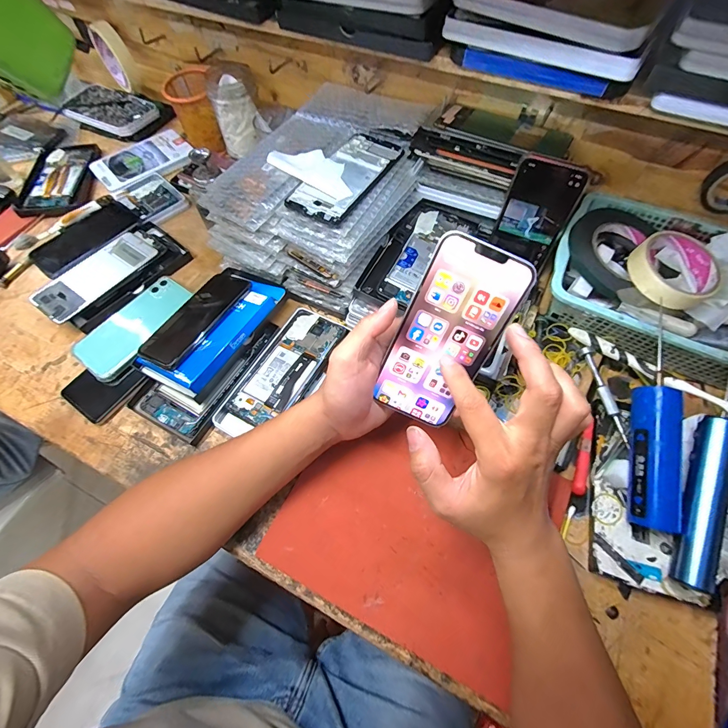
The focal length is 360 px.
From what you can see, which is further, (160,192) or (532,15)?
(160,192)

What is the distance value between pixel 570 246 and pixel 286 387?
0.369 meters

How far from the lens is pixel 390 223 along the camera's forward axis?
0.437 metres

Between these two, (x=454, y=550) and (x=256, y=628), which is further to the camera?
(x=256, y=628)

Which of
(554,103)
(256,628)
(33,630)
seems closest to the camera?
(33,630)

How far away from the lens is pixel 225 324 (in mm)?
411

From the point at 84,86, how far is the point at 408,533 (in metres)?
0.956

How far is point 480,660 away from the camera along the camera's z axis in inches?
11.72

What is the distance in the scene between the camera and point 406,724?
40.7 centimetres

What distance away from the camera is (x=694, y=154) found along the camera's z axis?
15.13 inches

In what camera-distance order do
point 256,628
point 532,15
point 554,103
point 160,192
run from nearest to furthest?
point 532,15
point 554,103
point 256,628
point 160,192

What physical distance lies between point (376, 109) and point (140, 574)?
56.8 cm

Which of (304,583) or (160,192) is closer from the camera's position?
(304,583)

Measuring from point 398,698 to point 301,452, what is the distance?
34.8cm

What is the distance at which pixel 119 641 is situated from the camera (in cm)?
75.9

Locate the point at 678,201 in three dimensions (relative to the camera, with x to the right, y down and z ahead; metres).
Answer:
(0.377, -0.195, 0.427)

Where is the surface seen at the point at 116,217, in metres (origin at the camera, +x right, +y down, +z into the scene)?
(-0.375, -0.222, 0.538)

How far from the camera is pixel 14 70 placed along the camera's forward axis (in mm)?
243

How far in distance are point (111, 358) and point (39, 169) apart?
0.436 metres

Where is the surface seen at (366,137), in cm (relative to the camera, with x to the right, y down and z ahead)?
(0.3, -28.0, 43.9)

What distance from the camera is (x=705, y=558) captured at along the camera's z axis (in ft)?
0.997

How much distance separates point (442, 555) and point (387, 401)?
0.506 ft

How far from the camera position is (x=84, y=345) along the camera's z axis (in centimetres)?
43.5
